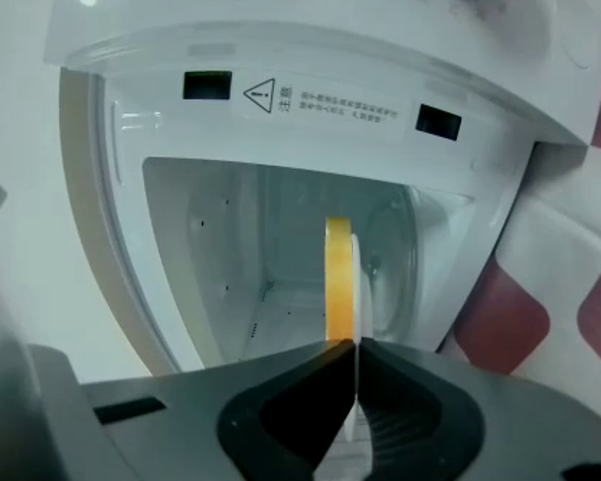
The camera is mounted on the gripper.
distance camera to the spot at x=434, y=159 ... 8.2 centimetres
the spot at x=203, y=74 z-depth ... 7.6 centimetres
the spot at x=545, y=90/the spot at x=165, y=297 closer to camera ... The spot at x=545, y=90
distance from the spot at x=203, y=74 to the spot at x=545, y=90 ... 13.2 centimetres
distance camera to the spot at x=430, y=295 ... 13.4 centimetres
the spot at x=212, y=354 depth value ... 21.1 centimetres
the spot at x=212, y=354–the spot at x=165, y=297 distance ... 9.9 centimetres
